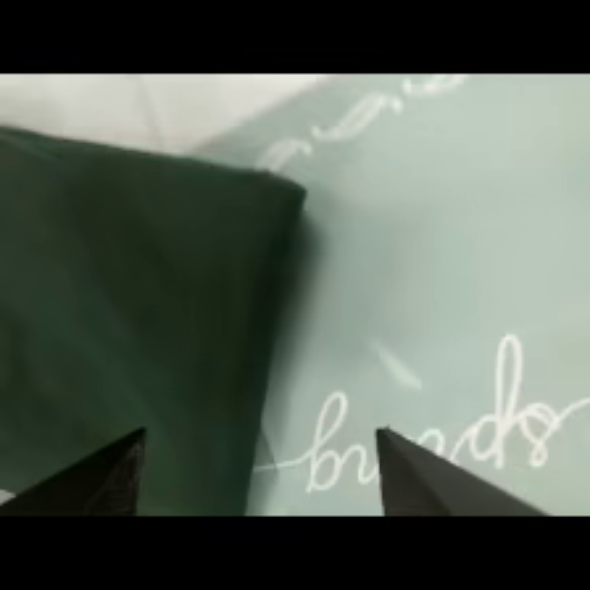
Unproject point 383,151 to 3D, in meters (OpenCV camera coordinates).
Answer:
(0.047, -0.065, 0.223)

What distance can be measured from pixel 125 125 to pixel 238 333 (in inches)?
4.33

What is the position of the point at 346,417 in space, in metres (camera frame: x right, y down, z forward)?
(0.037, 0.037, 0.247)

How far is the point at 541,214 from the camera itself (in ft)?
0.663

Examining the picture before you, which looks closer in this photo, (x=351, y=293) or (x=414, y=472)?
(x=414, y=472)

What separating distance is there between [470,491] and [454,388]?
84 mm

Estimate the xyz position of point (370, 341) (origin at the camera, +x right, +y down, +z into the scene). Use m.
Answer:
(0.045, 0.005, 0.237)

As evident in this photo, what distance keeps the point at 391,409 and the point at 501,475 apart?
0.046 m

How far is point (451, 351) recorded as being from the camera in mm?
222

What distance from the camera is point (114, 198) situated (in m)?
0.253

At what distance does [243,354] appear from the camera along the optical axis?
26.2 cm

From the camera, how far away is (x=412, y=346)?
0.229 metres

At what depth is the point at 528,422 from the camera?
0.699 ft

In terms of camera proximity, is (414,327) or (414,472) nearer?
(414,472)

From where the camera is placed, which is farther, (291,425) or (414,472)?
(291,425)

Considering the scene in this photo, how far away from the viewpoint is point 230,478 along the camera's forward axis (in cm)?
28.0

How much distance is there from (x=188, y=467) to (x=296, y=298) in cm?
9.7

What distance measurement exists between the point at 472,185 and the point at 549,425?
87mm

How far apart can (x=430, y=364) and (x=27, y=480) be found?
0.677 feet

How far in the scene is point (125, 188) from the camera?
25.1 cm

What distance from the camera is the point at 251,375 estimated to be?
264 mm
